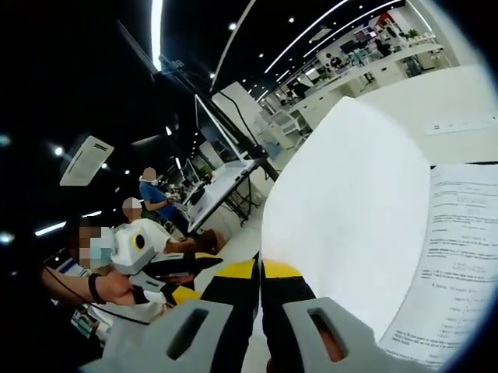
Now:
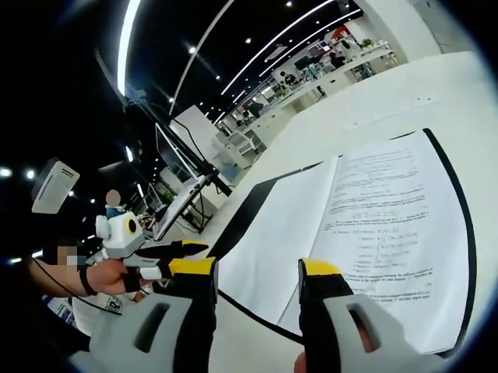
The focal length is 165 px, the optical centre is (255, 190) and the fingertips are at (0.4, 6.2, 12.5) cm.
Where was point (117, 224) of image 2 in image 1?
[124, 241]
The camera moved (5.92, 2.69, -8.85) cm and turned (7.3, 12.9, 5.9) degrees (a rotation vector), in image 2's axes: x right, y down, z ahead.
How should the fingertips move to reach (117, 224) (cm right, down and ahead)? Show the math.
Same point in image 1: (124, 241)
Lens distortion: significant, but it mostly cancels in the depth
With the camera's turn undone = (124, 241) rotated by (-7.3, -12.9, -5.9) degrees = (46, 303)
Parallax in y = 303 − 224 = 79 px
Pixels from centre = 303 − 190 = 113 px
Depth = (focal length × move down − pixels from centre × move ahead) ÷ parallax = (165 × 2.69 − 113 × (-8.85)) ÷ 79 = (443.85 − (-1000.05)) ÷ 79 = 1443.9 ÷ 79 = 18.3 cm
Right of the camera ≈ -21.1 cm
Down from the camera ≈ 5.3 cm
Offset = (right, down, depth) − fingertips = (-21.1, 5.3, 18.3) − (0.4, 6.2, 12.5) = (-21.5, -0.9, 5.8) cm
Is that point where the fingertips would close? no
